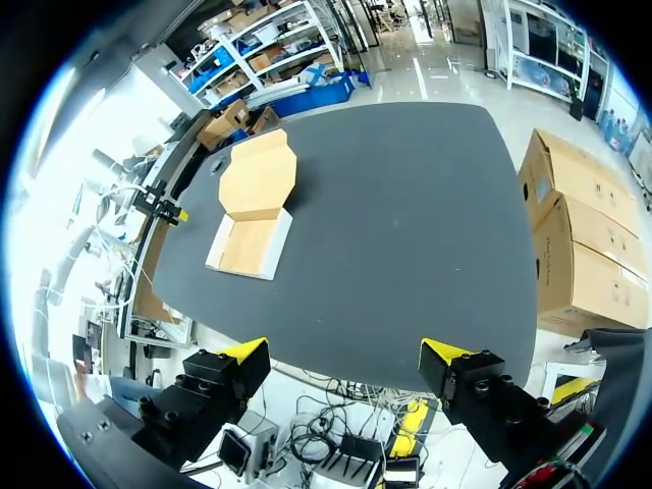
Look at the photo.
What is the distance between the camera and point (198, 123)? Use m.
About 1.553 m from the camera.
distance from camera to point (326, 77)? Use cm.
About 179.7 cm.
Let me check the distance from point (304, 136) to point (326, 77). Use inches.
approx 83.5 in
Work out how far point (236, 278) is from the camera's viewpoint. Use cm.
About 45.0 cm from the camera.
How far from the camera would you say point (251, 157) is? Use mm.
About 437 mm.
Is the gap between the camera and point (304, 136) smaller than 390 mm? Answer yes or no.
no
